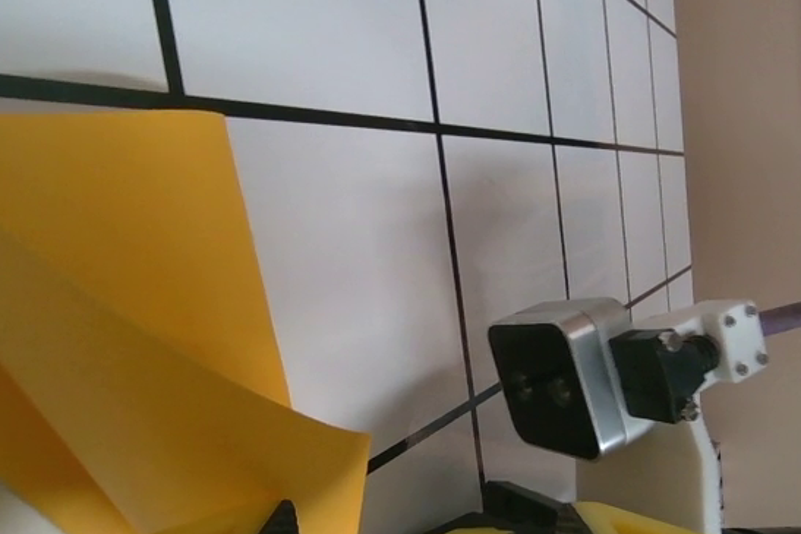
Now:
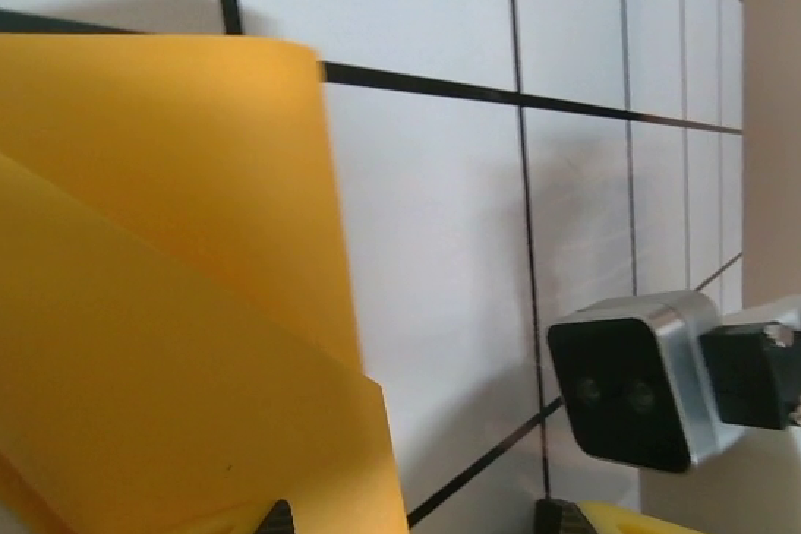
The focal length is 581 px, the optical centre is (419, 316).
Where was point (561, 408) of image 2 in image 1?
[495, 399]
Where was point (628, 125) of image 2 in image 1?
[553, 148]
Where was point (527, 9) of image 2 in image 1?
[443, 53]
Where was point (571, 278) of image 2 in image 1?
[499, 285]
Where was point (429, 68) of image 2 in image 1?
[349, 105]
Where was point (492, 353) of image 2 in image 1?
[419, 348]
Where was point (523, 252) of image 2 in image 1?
[447, 260]
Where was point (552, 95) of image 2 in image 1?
[471, 124]
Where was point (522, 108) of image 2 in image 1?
[440, 136]
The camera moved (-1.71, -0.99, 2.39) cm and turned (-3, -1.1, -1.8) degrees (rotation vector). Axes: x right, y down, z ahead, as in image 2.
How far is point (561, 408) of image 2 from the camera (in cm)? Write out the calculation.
Match in image 1: (495, 399)
Lens distortion: small
With the camera's turn undone = (495, 399) rotated by (3, 1.1, 1.8) degrees = (504, 371)
Shift in x = 504 - 561 = -57 px
Pixels from centre = 504 - 419 = 85 px
Depth = (focal length * move right - pixels from centre * move ahead) / shift = (581 * (-1.71) - 85 * 2.39) / (-57) = (-993.51 - 203.15) / (-57) = -1196.66 / (-57) = 21.0 cm
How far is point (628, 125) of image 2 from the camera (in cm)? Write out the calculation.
Match in image 1: (553, 148)
Lens distortion: small
With the camera's turn undone = (553, 148) rotated by (3, 1.1, 1.8) degrees = (573, 118)
Shift in x = 573 - 628 = -55 px
Pixels from centre = 573 - 419 = 154 px
Depth = (focal length * move right - pixels from centre * move ahead) / shift = (581 * (-1.71) - 154 * 2.39) / (-55) = (-993.51 - 368.06) / (-55) = -1361.57 / (-55) = 24.8 cm
